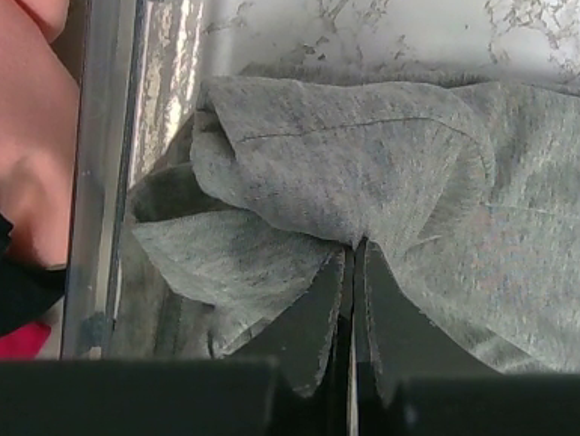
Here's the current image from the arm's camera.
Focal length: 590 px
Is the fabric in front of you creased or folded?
Yes, it's folded over.
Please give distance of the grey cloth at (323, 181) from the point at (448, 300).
About 12.1 cm
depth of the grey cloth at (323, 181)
About 17.0 cm
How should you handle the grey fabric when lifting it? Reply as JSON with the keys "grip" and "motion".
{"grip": "pinch a fold firmly between the jaws", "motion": "lift slowly so it doesn't slip or snag"}
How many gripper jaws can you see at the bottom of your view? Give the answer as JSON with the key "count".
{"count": 2}
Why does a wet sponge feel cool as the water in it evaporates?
Evaporating water takes heat away from the sponge and from your skin.
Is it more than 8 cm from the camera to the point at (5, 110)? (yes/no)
Yes
